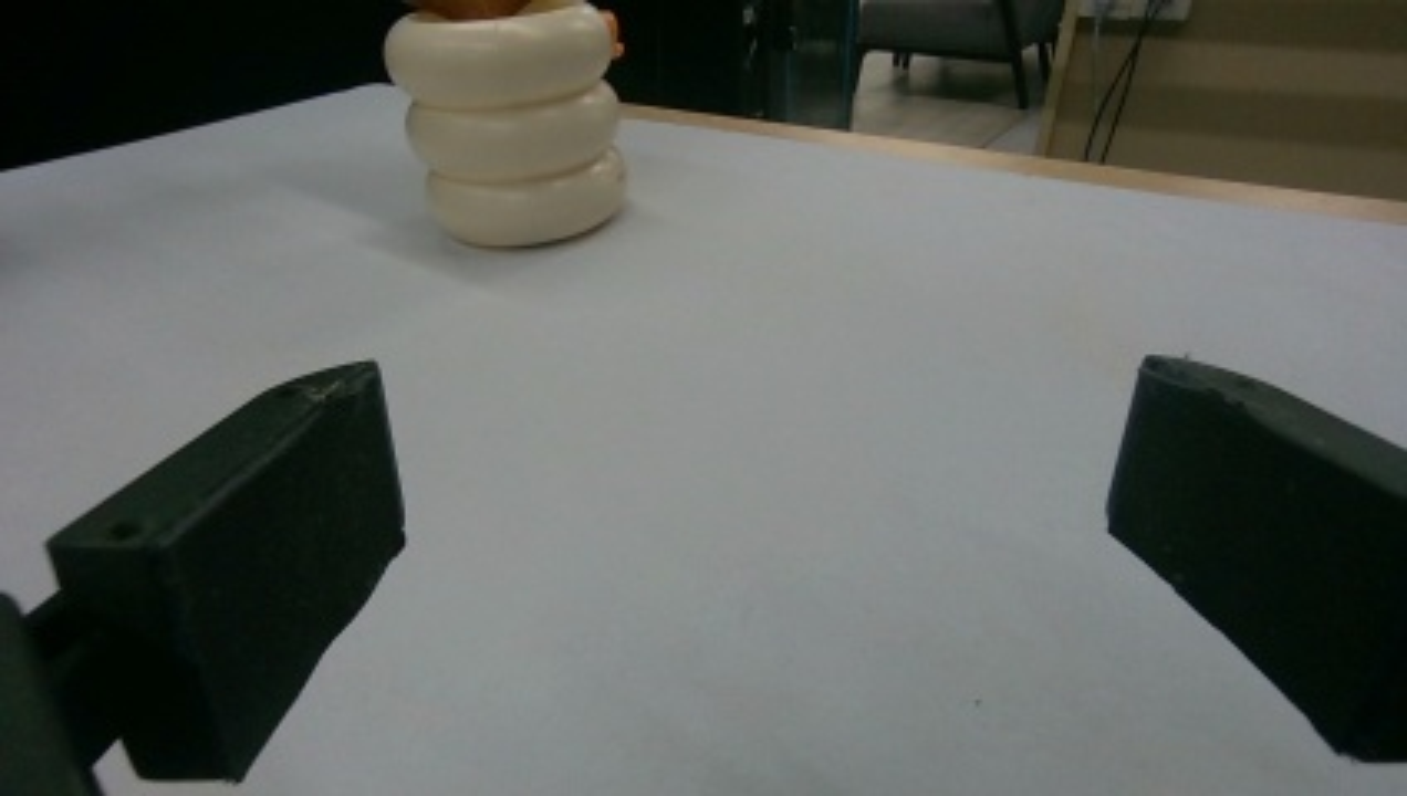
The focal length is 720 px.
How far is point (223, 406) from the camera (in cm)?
25.5
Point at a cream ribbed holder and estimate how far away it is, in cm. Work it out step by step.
Location: (516, 107)
Endpoints: (410, 134), (618, 114)
Apparent size = sqrt((618 - 410)^2 + (134 - 114)^2) = 209 px
Actual size ≈ 9.7 cm
Distance = focal length * actual size / apparent size = 720 * 9.7 / 209 = 33.4 cm
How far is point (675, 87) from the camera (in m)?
1.572
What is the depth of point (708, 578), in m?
0.182
